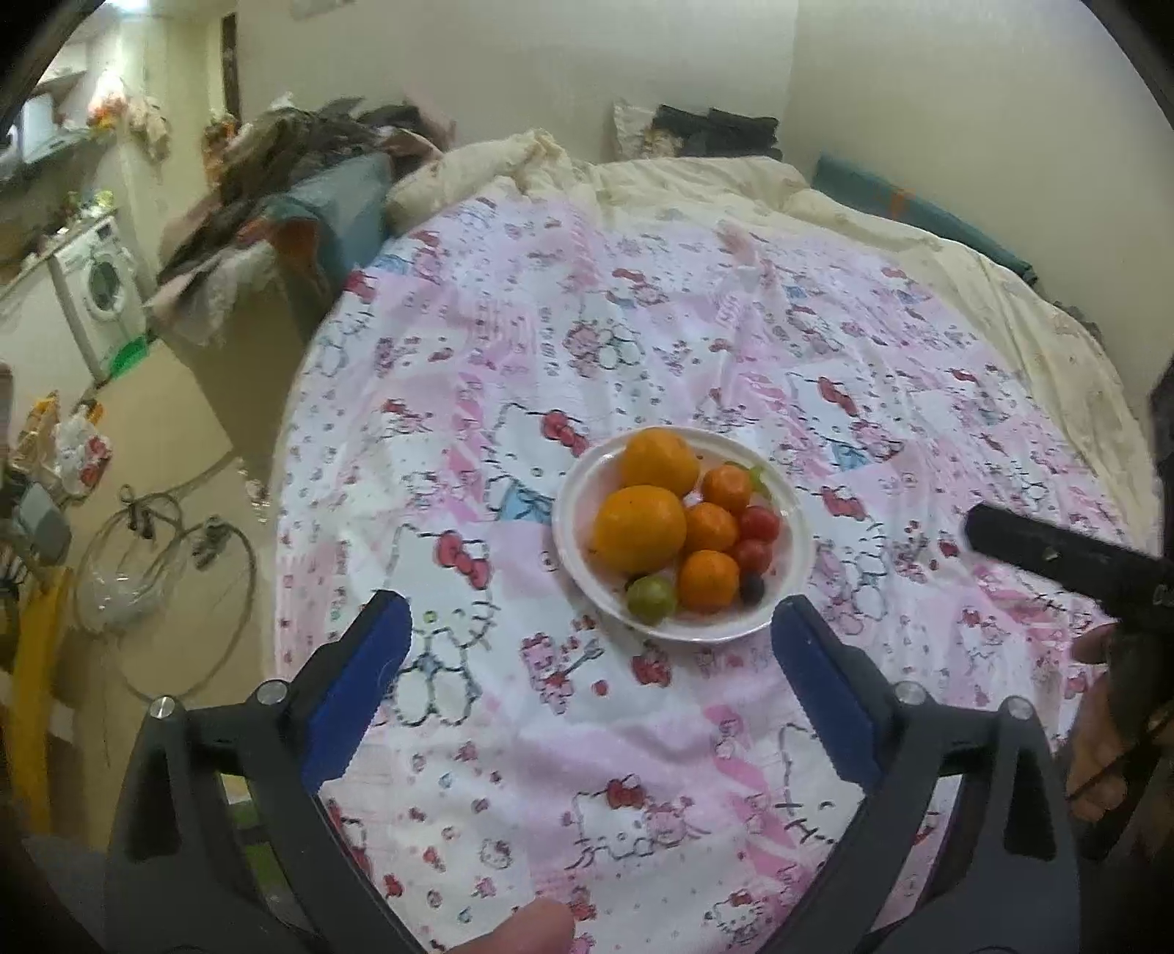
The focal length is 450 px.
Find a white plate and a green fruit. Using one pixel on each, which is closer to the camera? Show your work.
White plate: pixel (593, 478), depth: about 35.6 cm
Green fruit: pixel (654, 594), depth: about 26.8 cm
Compare the depths: 26.8 < 35.6
Closer to the camera: green fruit
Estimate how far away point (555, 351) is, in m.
0.48
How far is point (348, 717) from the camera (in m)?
0.07
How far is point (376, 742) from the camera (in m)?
0.20
